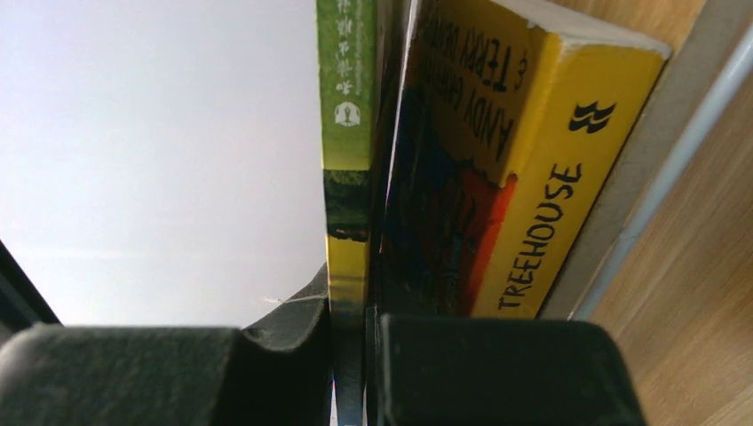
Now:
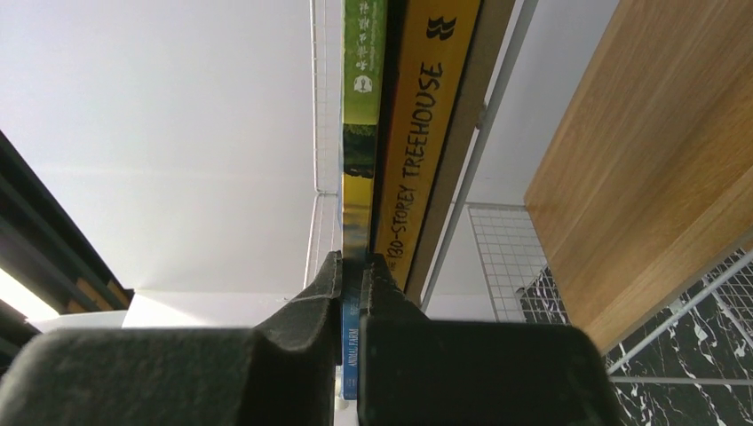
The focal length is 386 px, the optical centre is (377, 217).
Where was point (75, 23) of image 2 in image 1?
[75, 106]
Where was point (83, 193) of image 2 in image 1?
[65, 279]
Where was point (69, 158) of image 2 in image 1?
[54, 242]
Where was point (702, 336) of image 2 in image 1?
out of view
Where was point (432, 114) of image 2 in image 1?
[555, 231]
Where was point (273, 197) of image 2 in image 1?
[273, 278]
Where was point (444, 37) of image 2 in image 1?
[593, 129]
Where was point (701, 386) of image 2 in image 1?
out of view
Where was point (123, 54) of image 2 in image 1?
[122, 135]
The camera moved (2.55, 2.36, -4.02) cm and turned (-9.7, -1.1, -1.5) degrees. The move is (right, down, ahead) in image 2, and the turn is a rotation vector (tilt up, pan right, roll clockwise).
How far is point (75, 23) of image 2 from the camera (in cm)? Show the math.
Same point in image 1: (75, 106)
Lens distortion: small
Without the rotation = (75, 106) rotated by (9.7, 1.1, 1.5) degrees = (71, 25)
Disparity in x = 71 - 75 = -4 px, too small to triangulate
Depth: about 46.3 cm
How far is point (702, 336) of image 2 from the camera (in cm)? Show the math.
Same point in image 1: out of view, so can't triangulate
Depth: about 47.5 cm
